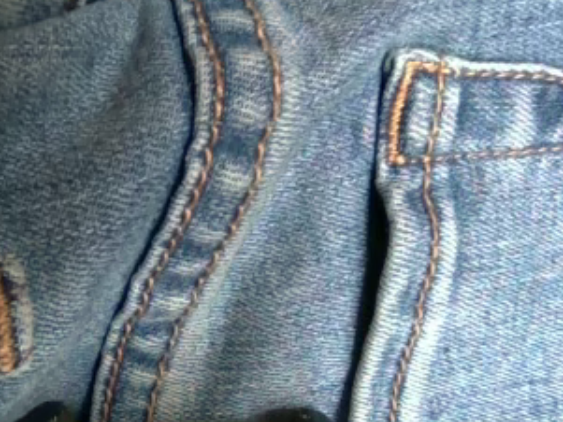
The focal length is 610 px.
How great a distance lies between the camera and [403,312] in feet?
0.37

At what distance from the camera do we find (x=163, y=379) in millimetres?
97

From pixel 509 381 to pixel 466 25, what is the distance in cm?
6.8

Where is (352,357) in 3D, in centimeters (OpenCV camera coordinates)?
(1.2, 2.6, 11.2)

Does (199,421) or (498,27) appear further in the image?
(498,27)

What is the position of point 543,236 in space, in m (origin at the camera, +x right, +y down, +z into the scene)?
(0.049, 0.005, 0.125)

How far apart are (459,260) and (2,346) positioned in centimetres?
8.1

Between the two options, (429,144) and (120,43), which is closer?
(120,43)

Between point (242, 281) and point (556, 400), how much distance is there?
0.07 meters

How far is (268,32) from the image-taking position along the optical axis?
10.0 cm

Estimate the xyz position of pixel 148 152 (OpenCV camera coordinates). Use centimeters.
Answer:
(-2.0, -0.9, 9.0)

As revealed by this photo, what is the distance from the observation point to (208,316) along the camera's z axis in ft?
0.33

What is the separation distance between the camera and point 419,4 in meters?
0.11

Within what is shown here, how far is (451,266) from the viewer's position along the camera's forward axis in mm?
117

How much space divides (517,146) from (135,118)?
73mm

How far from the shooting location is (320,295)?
109 millimetres

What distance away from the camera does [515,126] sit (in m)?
0.12

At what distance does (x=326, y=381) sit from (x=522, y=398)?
0.141 feet

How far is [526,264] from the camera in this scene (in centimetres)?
12.4

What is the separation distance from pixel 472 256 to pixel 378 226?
0.02m

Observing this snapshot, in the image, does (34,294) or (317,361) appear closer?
(34,294)
